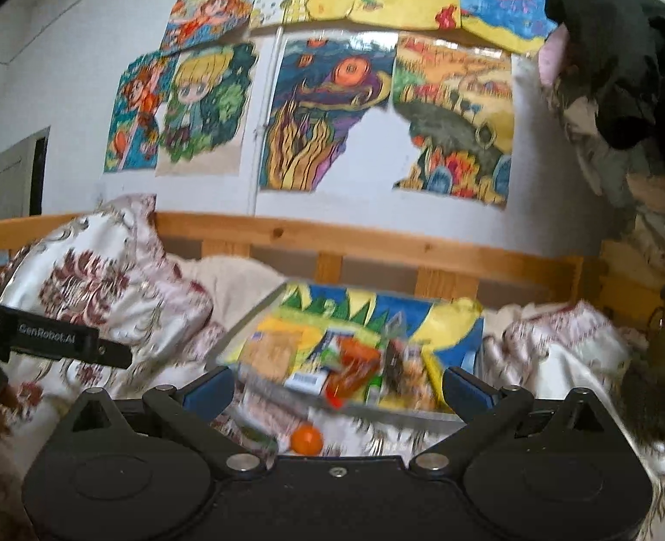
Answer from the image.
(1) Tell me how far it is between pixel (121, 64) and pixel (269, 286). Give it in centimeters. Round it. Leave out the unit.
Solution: 91
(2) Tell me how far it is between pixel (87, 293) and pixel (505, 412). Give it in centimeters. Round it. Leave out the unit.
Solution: 57
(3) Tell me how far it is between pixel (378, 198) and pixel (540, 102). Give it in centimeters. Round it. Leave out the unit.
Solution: 43
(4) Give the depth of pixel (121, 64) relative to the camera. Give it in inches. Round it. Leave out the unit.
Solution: 28
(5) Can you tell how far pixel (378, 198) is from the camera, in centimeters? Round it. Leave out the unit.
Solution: 63
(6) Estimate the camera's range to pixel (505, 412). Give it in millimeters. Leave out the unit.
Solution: 69
